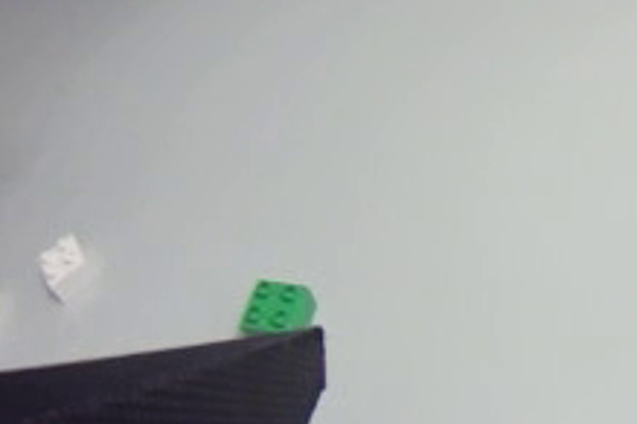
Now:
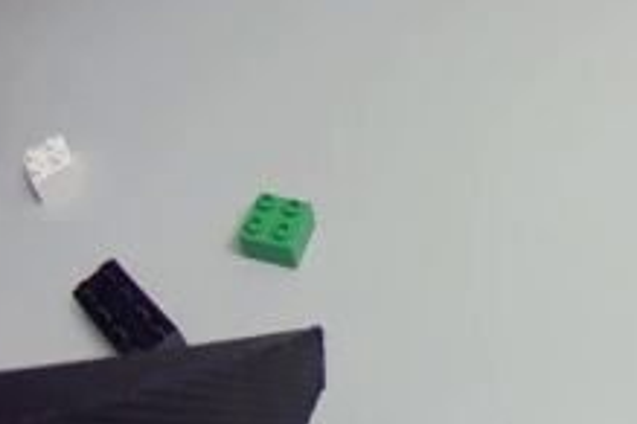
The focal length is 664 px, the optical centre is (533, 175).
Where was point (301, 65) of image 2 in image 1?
[298, 136]
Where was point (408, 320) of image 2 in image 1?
[411, 397]
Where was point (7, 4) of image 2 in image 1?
[18, 99]
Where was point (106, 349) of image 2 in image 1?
out of view
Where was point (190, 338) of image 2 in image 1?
out of view
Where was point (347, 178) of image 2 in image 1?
[347, 253]
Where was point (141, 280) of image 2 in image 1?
hidden
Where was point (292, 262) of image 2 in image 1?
hidden
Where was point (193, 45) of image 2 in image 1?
[193, 125]
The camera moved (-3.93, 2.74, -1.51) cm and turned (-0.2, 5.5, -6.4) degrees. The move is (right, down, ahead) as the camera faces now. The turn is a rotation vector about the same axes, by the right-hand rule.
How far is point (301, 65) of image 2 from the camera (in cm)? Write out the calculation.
In image 1: (298, 136)
Lens distortion: too large to triangulate
Depth by eye ≈ 44.2 cm
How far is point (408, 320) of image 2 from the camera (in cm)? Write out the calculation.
In image 1: (411, 397)
Lens distortion: too large to triangulate
Depth by eye ≈ 31.7 cm
